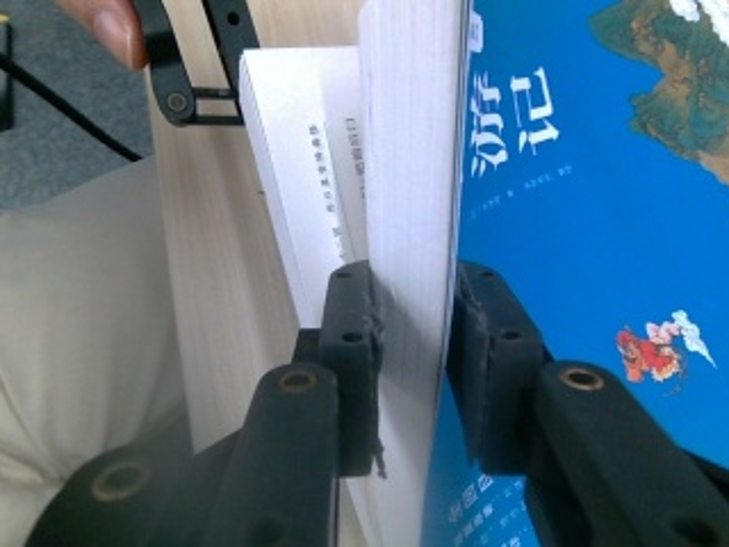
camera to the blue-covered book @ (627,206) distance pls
around 0.235 m
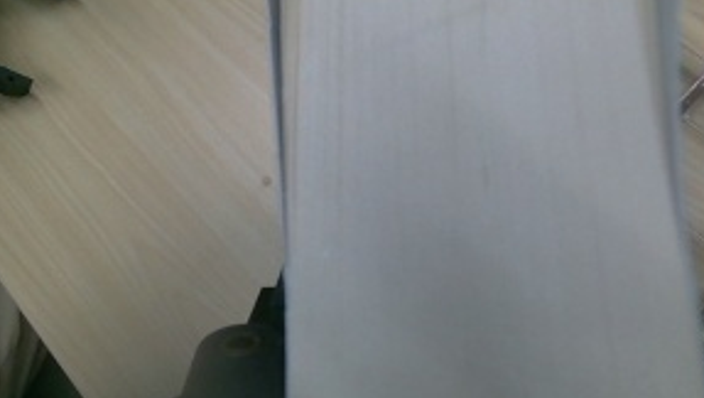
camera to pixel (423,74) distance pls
around 0.077 m
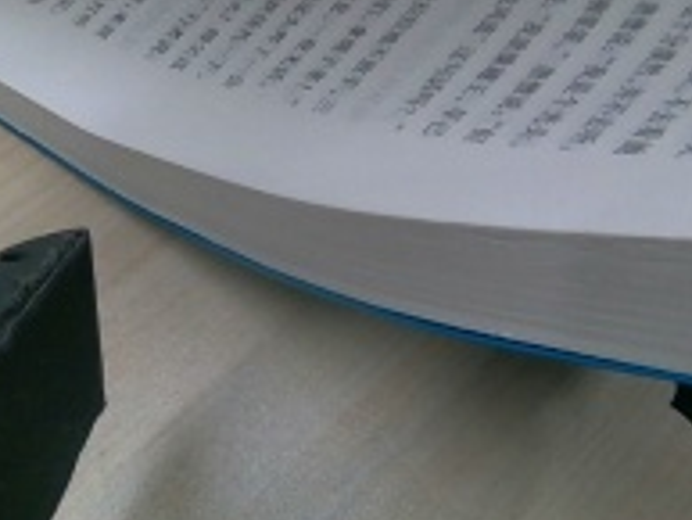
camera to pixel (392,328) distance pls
around 0.138 m
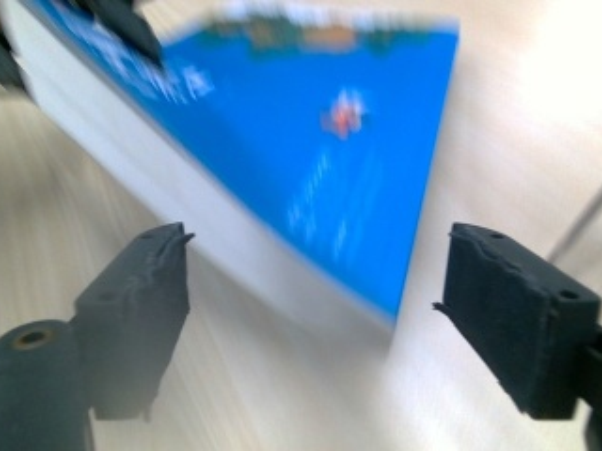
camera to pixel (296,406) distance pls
around 0.185 m
